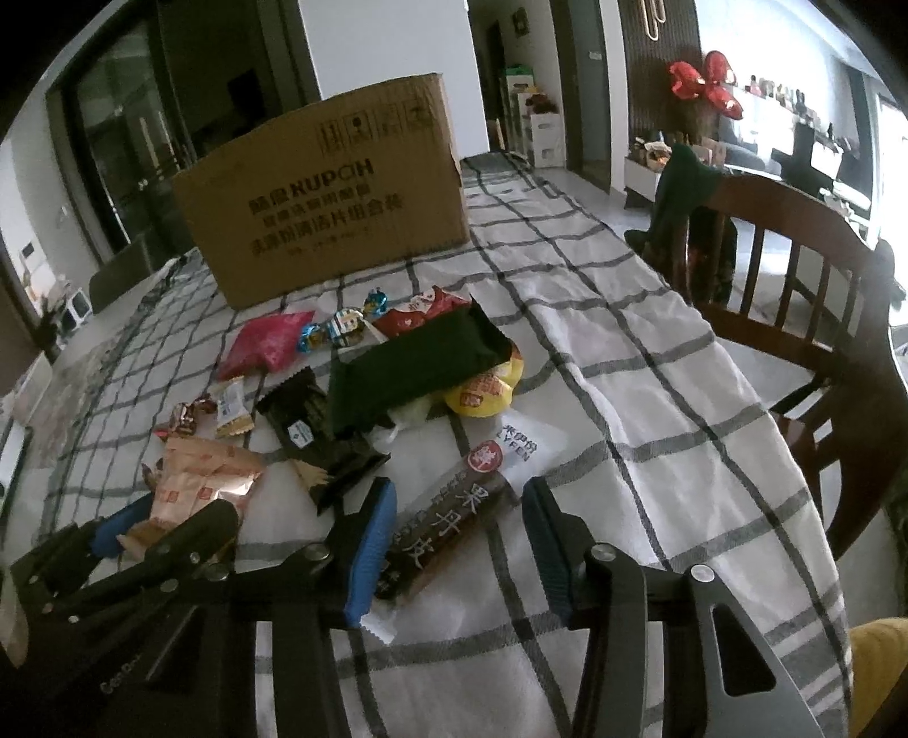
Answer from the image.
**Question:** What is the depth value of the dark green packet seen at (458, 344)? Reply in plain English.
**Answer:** The dark green packet seen at (458, 344) sits about 15.9 cm away.

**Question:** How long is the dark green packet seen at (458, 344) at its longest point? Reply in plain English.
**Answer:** Roughly 8.9 cm at its longest.

